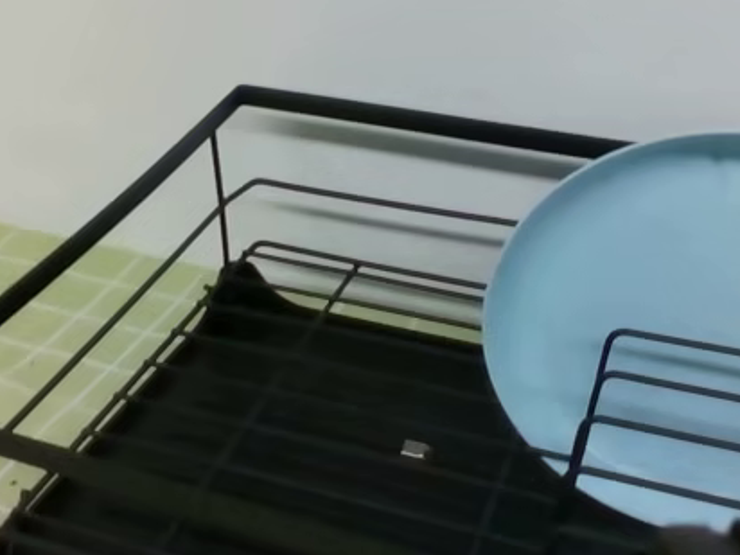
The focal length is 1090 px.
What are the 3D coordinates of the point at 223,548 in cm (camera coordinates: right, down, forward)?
(-6.1, 11.4, 45.2)

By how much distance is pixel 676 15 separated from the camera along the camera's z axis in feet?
1.629

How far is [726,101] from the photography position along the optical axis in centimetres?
51.1

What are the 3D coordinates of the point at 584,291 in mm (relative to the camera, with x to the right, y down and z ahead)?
(89, 6, 467)

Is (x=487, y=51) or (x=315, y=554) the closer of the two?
(x=315, y=554)

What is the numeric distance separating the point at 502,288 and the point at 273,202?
0.203m

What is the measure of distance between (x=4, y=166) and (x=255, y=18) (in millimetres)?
204

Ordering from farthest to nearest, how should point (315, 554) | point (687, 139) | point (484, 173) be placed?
point (484, 173) → point (687, 139) → point (315, 554)

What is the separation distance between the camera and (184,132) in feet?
1.983

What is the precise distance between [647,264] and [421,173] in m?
0.159

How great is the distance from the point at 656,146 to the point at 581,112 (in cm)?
10.7

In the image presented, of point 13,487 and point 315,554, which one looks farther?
point 13,487

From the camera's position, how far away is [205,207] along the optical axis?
0.633 metres

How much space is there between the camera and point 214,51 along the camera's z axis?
0.572 meters

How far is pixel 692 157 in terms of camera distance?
0.435 meters

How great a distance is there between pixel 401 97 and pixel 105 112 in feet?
0.574

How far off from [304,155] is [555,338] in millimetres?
193

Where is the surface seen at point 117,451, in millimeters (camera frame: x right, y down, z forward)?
(-117, 81, 499)

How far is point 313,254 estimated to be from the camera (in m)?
0.624

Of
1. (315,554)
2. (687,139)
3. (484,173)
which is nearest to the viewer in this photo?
(315,554)

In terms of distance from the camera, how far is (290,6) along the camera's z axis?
0.546 meters

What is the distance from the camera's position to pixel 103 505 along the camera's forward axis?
468 millimetres

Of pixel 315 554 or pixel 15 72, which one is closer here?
pixel 315 554
